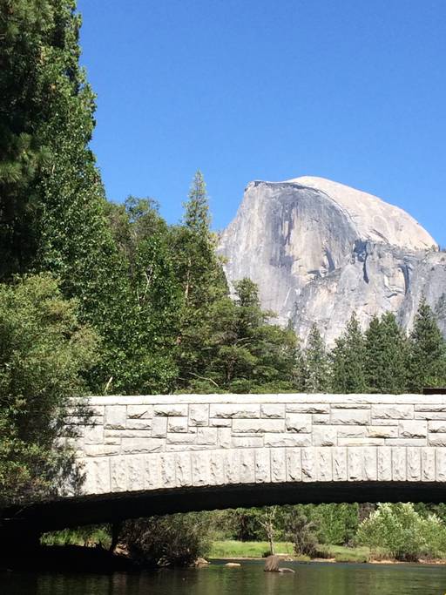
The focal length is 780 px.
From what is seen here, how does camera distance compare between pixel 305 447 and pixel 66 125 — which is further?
pixel 66 125

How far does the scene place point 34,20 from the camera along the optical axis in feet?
47.3

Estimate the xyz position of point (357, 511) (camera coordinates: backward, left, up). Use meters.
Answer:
(-59.66, -10.31, -16.42)

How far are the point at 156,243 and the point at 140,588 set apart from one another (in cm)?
1694

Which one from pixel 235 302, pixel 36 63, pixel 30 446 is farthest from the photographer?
pixel 235 302

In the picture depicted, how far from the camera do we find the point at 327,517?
53.8 metres

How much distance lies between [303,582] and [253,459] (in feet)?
53.3

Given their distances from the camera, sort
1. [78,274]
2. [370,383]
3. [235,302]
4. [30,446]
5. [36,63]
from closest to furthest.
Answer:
[30,446]
[36,63]
[78,274]
[235,302]
[370,383]

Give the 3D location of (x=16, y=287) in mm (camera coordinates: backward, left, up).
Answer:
(-12648, 3360, 170)

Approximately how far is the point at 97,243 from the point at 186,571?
37.8ft

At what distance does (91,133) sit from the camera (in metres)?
27.8

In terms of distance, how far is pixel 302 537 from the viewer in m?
48.3

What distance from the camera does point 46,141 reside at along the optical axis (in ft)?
72.3

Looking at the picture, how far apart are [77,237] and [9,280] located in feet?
23.2

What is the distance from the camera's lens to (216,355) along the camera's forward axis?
136ft

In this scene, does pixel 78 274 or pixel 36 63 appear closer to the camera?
pixel 36 63

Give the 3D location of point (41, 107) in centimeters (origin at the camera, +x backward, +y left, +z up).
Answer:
(-1675, 391, 408)

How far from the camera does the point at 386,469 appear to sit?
10820mm

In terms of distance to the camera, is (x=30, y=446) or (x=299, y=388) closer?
(x=30, y=446)

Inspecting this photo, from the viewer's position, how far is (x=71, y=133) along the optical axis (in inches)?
975

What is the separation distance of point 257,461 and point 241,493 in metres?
3.01

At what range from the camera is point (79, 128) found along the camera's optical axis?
25.1 meters

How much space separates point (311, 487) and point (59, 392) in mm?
4195
